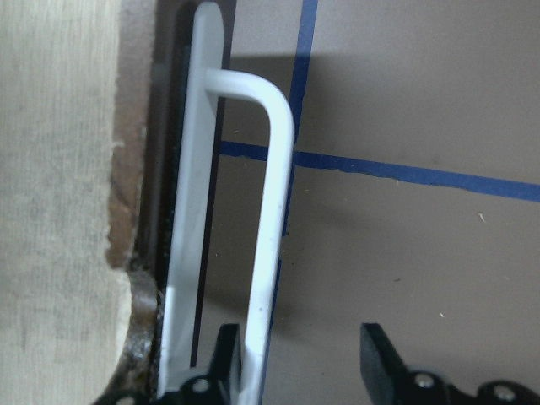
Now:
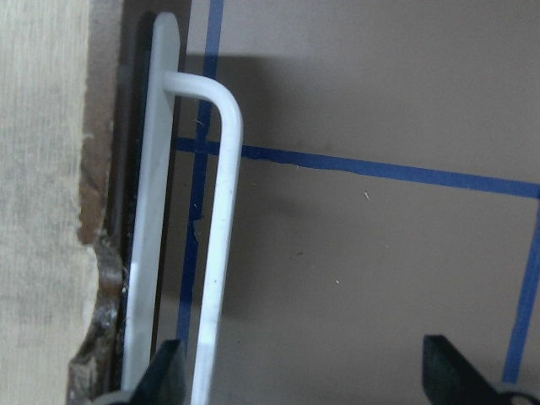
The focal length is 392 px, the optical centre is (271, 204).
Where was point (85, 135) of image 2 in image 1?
[115, 143]
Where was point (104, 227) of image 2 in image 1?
[135, 249]
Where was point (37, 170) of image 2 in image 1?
[75, 177]
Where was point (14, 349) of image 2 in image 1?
[51, 365]
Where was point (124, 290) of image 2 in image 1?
[159, 317]
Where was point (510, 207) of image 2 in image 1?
out of view
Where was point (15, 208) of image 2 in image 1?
[53, 218]
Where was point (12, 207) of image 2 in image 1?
[50, 217]
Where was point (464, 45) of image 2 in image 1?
out of view
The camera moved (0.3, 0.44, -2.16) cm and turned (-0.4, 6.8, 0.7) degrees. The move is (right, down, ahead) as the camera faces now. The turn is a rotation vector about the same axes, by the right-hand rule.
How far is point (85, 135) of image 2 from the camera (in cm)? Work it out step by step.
Match in image 1: (115, 143)
Lens distortion: small
Without the rotation = (115, 143) rotated by (0.4, -6.8, -0.7) degrees = (57, 139)
Disparity in x = 57 − 85 = -28 px
Pixels from centre = 57 − 271 = -214 px
Depth = (focal length × move right − pixels from centre × move ahead) ÷ disparity = (392 × 0.3 − (-214) × (-2.16)) ÷ (-28) = (117.6 − 462.24) ÷ (-28) = -344.64 ÷ (-28) = 12.3 cm
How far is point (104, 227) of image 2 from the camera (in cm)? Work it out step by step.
Match in image 1: (135, 249)
Lens distortion: small
Without the rotation = (135, 249) rotated by (0.4, -6.8, -0.7) degrees = (81, 250)
Disparity in x = 81 − 104 = -23 px
Pixels from centre = 81 − 271 = -190 px
Depth = (focal length × move right − pixels from centre × move ahead) ÷ disparity = (392 × 0.3 − (-190) × (-2.16)) ÷ (-23) = (117.6 − 410.4) ÷ (-23) = -292.8 ÷ (-23) = 12.7 cm
